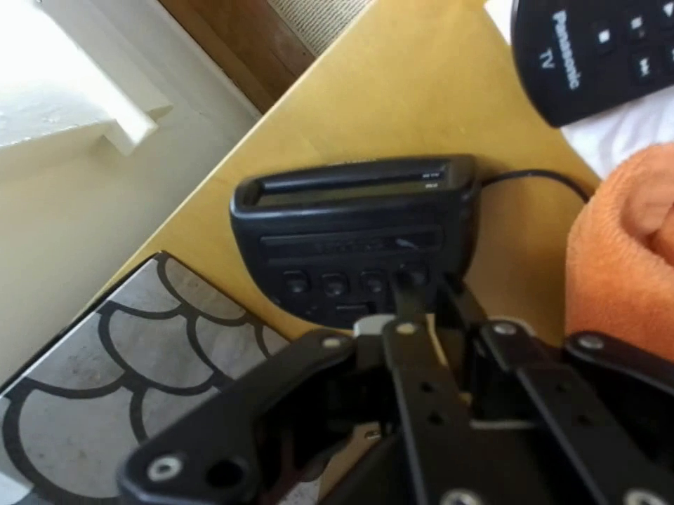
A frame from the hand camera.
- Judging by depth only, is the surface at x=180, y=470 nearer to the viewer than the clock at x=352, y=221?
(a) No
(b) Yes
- b
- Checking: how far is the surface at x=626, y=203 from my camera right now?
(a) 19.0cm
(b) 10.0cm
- a
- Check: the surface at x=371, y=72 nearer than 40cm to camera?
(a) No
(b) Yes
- b
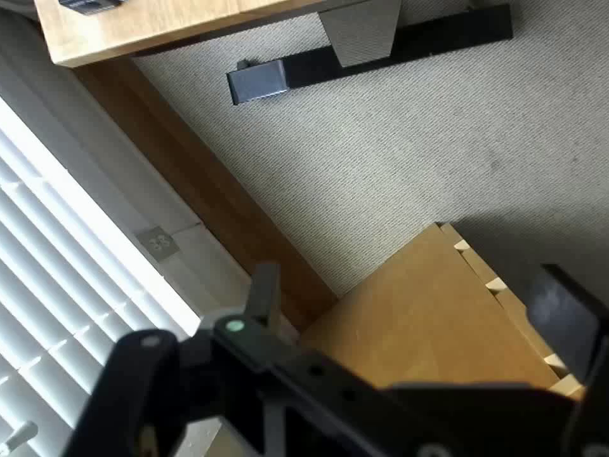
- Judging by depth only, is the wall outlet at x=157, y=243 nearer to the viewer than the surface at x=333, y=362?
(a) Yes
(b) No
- b
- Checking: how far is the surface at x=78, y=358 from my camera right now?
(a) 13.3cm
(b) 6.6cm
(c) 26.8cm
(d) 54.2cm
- d
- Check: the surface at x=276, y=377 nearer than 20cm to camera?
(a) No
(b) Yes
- b
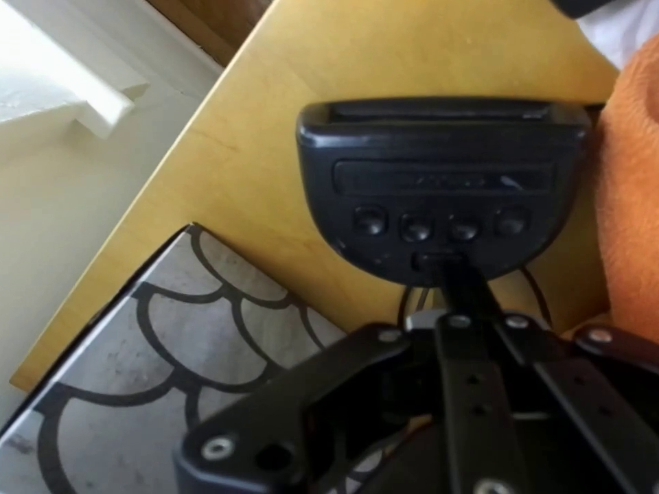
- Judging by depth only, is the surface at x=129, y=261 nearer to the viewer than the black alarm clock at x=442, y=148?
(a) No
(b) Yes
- a
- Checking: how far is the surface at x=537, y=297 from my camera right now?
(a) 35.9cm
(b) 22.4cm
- b
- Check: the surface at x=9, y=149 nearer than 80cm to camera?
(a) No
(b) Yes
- b
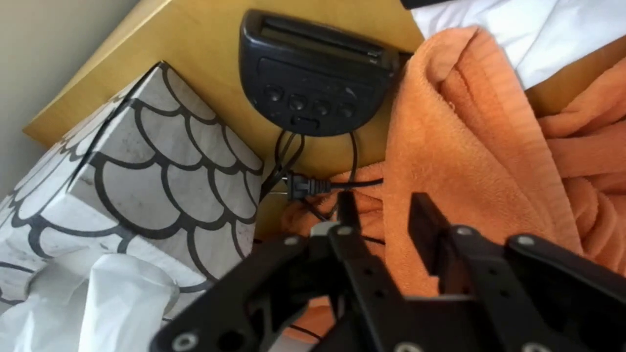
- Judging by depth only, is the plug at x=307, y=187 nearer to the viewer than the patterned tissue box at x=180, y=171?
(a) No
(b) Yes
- a
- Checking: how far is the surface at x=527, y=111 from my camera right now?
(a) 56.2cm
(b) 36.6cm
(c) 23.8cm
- c
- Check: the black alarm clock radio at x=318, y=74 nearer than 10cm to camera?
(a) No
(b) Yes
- a
